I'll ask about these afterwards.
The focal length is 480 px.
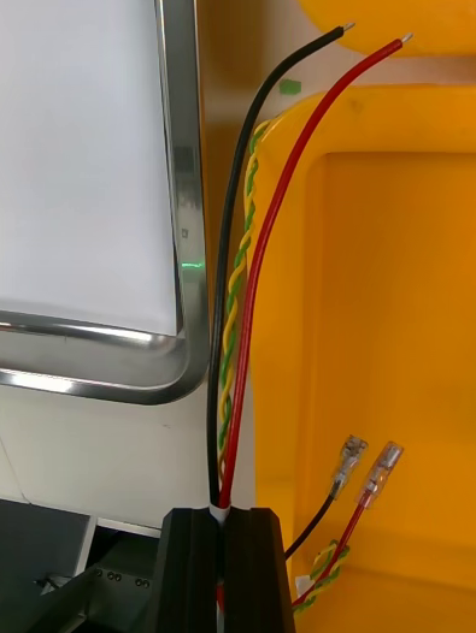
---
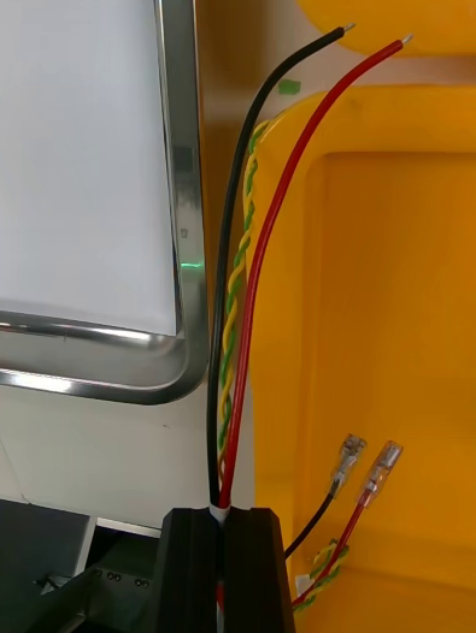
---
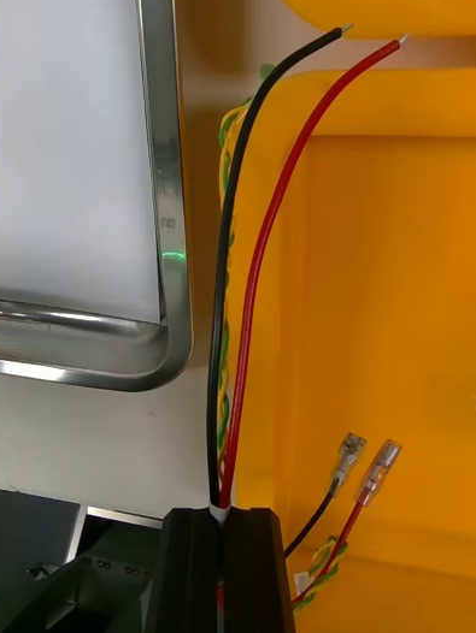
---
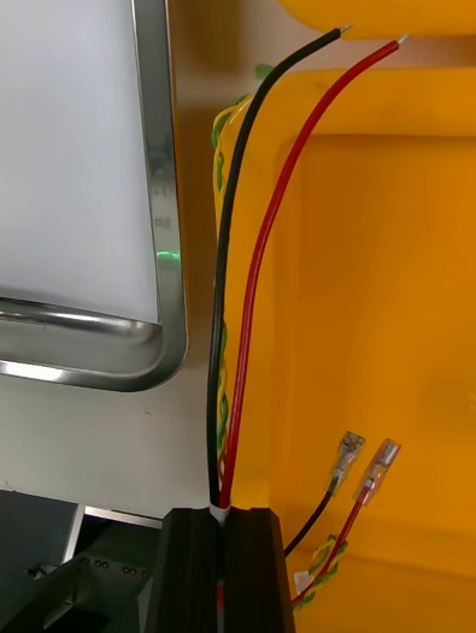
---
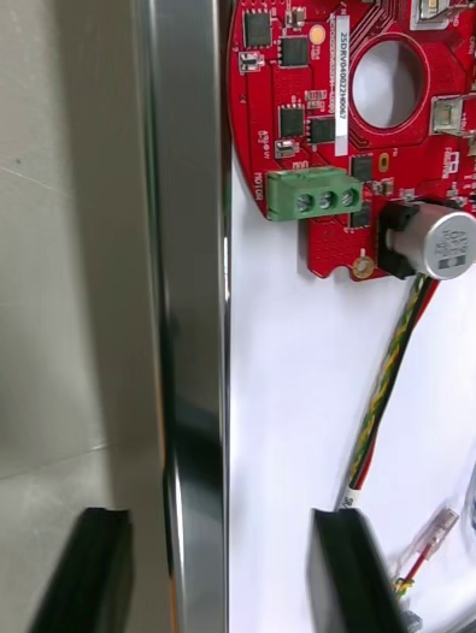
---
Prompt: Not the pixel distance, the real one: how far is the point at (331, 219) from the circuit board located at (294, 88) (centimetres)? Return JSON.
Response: {"estimate_cm": 3.0}

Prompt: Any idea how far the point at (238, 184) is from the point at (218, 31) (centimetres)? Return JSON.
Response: {"estimate_cm": 3.1}

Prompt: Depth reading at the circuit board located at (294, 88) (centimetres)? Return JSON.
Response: {"estimate_cm": 9.5}

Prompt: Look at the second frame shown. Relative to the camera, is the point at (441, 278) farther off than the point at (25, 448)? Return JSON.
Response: {"estimate": false}

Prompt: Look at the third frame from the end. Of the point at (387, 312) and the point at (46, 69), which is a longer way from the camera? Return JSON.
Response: {"estimate": "point at (387, 312)"}

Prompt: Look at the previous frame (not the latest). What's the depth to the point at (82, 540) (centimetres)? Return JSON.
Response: {"estimate_cm": 61.8}

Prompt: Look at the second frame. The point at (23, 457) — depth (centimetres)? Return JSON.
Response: {"estimate_cm": 32.5}

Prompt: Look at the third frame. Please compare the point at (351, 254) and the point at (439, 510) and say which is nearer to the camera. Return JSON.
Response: {"estimate": "point at (351, 254)"}

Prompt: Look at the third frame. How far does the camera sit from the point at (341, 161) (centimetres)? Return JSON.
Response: {"estimate_cm": 18.3}

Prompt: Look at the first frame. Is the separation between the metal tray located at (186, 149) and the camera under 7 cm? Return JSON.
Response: {"estimate": false}

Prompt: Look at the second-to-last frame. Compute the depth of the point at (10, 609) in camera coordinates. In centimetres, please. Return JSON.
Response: {"estimate_cm": 44.6}

